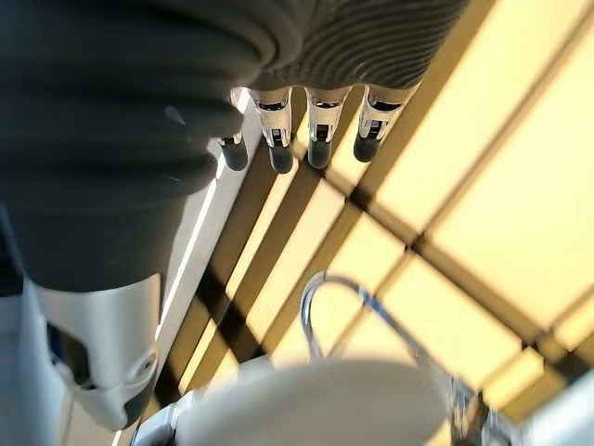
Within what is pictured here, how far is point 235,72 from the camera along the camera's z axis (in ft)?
0.182

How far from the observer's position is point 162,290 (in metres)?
0.077

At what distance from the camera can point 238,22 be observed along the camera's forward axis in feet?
0.159

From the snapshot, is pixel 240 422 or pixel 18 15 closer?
pixel 18 15

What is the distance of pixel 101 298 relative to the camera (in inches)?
2.51

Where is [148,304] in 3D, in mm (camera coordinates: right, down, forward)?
(-34, 17, 73)

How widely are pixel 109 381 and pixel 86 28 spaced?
77 millimetres

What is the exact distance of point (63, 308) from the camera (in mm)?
62

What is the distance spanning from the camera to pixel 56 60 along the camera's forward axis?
3.9cm

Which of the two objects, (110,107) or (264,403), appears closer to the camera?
(110,107)

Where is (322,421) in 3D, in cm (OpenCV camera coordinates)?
(1.5, 7.1, 11.2)

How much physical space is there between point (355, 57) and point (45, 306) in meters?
0.090

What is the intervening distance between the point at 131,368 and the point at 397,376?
0.337ft

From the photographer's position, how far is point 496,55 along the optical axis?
35.1cm

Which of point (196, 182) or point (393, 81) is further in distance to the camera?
point (393, 81)

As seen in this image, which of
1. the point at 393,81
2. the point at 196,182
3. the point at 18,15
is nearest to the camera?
the point at 18,15

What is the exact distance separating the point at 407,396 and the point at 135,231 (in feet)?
0.422

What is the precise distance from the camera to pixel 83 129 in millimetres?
44

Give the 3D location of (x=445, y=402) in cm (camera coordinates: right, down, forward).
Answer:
(9.2, 9.5, 16.7)

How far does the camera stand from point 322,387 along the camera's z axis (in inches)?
4.40

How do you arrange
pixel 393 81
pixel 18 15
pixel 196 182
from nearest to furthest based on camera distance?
1. pixel 18 15
2. pixel 196 182
3. pixel 393 81

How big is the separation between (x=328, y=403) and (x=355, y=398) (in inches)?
0.47
